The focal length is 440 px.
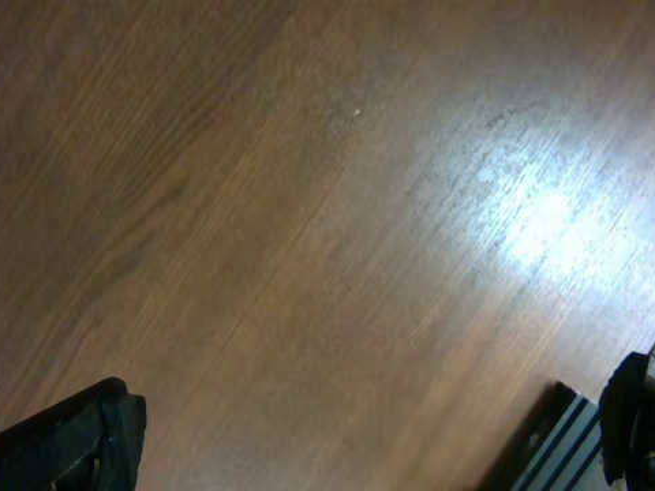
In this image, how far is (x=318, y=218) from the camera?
28.5 cm

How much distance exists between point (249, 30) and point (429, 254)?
7.09 inches

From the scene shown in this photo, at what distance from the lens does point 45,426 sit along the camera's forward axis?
7.2 centimetres

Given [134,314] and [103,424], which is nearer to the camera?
[103,424]

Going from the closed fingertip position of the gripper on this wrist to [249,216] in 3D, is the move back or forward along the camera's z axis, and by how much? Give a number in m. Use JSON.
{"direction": "forward", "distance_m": 0.183}

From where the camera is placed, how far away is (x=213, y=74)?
0.849 ft

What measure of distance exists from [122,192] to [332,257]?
13.2cm

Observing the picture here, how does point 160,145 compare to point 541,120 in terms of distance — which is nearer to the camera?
point 160,145

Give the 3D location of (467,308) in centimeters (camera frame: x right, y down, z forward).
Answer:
(10.2, 4.6, 31.7)

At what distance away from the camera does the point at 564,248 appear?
1.051 ft

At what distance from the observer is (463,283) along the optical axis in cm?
31.2

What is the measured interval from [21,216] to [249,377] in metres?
0.166

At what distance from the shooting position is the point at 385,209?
291 millimetres

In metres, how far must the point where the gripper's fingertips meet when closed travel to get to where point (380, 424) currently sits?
0.252

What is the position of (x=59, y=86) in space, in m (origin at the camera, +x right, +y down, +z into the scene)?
(-0.146, -0.087, 0.248)

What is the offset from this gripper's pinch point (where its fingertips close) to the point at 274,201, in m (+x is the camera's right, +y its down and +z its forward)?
(-0.037, -0.062, 0.184)

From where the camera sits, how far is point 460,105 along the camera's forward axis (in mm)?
286

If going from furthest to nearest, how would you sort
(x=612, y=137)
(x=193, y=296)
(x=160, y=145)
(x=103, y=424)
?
(x=612, y=137) → (x=193, y=296) → (x=160, y=145) → (x=103, y=424)

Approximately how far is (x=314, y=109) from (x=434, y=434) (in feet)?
0.828

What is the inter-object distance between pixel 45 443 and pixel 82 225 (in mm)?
222

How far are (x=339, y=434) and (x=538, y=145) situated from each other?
0.249 meters

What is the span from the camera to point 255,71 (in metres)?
0.262

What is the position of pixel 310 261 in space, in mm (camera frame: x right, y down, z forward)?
(-11, 10, 290)

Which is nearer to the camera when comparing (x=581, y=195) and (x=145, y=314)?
(x=145, y=314)

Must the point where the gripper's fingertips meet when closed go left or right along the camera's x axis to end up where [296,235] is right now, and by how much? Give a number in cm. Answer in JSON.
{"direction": "left", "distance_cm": 2.4}

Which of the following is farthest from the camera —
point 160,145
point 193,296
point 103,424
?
point 193,296

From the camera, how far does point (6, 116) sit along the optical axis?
247 mm
